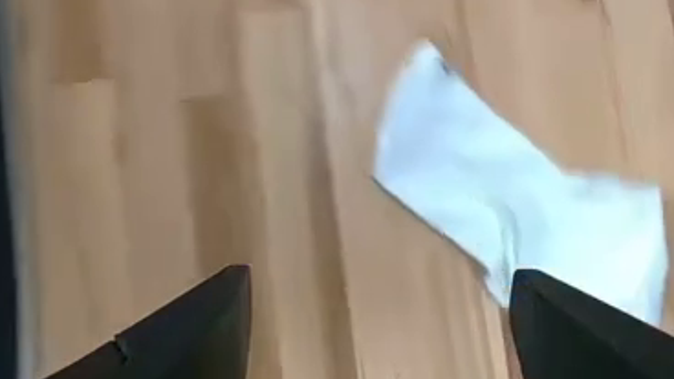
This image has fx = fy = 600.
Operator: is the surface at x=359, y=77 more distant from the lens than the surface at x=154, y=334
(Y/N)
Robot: Y
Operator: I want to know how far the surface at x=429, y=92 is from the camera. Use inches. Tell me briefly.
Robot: The surface at x=429, y=92 sits 15.1 inches from the camera.
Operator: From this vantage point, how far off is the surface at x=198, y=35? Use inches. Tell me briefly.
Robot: The surface at x=198, y=35 is at a depth of 15.6 inches.
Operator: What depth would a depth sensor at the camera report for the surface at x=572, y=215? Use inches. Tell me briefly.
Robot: Along the camera's viewing axis, the surface at x=572, y=215 is 14.2 inches out.
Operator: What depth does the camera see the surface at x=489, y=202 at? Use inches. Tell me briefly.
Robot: The distance from the camera to the surface at x=489, y=202 is 14.7 inches.
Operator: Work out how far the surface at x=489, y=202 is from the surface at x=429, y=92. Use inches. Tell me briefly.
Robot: The estimated distance from the surface at x=429, y=92 to the surface at x=489, y=202 is 3.1 inches.
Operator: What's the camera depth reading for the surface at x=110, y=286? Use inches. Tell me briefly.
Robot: The distance between the lens and the surface at x=110, y=286 is 14.8 inches.
